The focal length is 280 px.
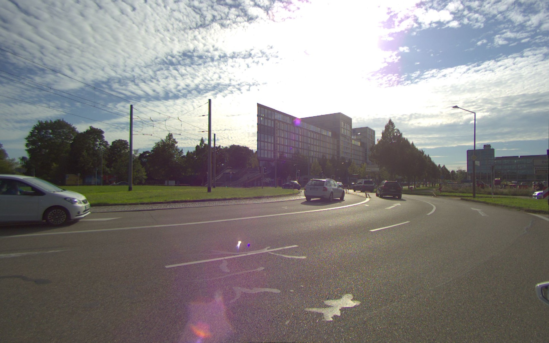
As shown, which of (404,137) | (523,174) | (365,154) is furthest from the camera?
(365,154)

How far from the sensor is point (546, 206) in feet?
48.8

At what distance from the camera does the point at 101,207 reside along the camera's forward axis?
11828 millimetres

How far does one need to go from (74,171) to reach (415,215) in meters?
86.3

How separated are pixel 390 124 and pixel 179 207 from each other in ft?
195

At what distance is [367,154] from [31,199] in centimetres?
6476

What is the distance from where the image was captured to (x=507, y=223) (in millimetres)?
9842

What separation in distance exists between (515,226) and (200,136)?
7095 centimetres

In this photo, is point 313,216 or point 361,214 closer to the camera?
point 313,216

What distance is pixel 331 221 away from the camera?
938 cm

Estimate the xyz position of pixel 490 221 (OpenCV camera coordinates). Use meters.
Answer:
(7.66, 1.67, 10.09)

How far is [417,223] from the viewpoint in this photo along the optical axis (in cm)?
938

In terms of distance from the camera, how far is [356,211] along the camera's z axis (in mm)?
12252

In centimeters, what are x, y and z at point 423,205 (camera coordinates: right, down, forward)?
(830, 172, 1596)

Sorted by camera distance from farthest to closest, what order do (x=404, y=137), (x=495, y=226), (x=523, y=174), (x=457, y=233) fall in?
1. (x=404, y=137)
2. (x=523, y=174)
3. (x=495, y=226)
4. (x=457, y=233)

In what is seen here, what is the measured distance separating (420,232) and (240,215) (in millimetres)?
5797

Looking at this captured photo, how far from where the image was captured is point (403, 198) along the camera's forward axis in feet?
69.5

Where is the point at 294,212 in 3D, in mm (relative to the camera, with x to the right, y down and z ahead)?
(711, 1547, 11527)

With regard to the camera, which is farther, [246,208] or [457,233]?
[246,208]

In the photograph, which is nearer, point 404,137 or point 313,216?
point 313,216

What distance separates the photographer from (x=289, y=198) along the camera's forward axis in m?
18.6

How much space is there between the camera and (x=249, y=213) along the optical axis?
35.9ft

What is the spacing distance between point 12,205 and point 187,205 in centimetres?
635
